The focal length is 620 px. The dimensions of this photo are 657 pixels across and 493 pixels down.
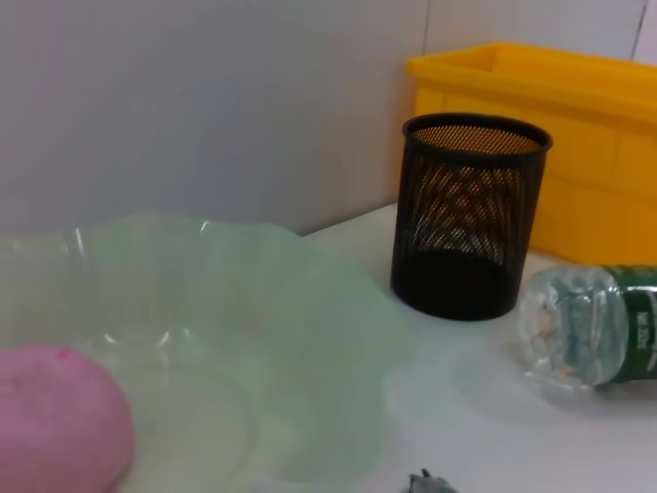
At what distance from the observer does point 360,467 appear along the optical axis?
26.1cm

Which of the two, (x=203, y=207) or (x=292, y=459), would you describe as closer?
(x=292, y=459)

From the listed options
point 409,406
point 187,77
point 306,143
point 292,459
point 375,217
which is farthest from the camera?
point 375,217

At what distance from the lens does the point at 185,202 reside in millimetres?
383

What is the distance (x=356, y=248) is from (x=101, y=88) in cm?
20.6

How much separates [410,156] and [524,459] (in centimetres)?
17.0

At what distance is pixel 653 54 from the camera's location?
2.465 ft

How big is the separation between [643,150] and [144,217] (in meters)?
0.294

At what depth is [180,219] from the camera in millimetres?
350

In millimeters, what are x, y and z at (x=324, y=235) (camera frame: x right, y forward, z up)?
(3, 469, 10)

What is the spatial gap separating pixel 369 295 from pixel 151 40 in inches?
6.95

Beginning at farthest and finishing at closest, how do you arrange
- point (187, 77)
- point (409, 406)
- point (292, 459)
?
point (187, 77) > point (409, 406) > point (292, 459)

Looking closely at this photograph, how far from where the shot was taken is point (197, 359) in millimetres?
323

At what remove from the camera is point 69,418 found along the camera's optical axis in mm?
227

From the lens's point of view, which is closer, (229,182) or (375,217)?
(229,182)

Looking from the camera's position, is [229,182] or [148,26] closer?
[148,26]

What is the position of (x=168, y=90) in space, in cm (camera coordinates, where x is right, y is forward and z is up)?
(-8.5, 34.9, 8.8)

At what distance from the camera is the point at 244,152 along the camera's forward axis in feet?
1.317

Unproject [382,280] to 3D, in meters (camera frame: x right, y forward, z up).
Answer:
(0.040, 0.410, -0.021)

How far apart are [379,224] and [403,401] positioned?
0.682ft

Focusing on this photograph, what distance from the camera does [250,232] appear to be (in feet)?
1.127

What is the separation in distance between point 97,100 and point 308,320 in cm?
15.7

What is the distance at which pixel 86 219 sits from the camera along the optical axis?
34.4cm
